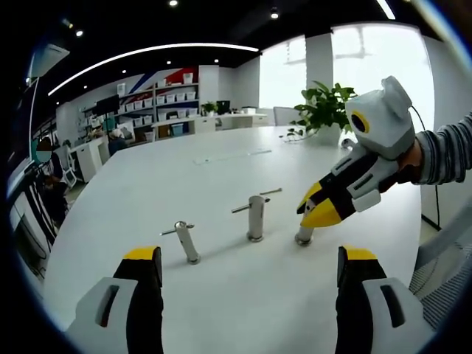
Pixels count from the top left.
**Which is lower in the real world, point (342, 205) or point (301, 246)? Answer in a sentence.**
Of point (342, 205) and point (301, 246), point (301, 246) is lower.

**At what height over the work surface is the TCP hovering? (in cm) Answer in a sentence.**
To bring its tips level with the work surface, the hand must descend 6.6 cm.

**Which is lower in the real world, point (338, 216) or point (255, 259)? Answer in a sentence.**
The one that's lower is point (255, 259).

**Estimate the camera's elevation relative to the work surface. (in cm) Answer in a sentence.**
The camera is 17.1 cm above the work surface.

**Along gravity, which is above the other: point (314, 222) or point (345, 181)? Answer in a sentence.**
The one that's higher is point (345, 181).

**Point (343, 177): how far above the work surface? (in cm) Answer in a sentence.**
Point (343, 177) is 9.7 cm above the work surface.

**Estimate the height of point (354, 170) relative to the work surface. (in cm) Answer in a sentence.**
Point (354, 170) is 10.9 cm above the work surface.

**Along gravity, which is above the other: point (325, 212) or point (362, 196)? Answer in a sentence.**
Of point (325, 212) and point (362, 196), point (362, 196) is higher.

